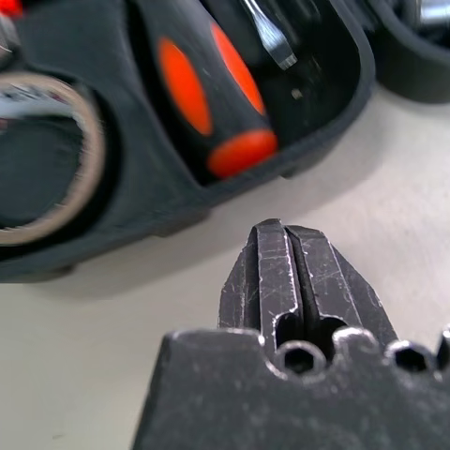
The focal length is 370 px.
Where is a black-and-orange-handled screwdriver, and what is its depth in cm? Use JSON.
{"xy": [209, 83], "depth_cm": 11.2}
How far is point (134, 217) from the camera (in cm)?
10.8
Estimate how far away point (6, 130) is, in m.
0.121
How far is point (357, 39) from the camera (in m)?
0.112
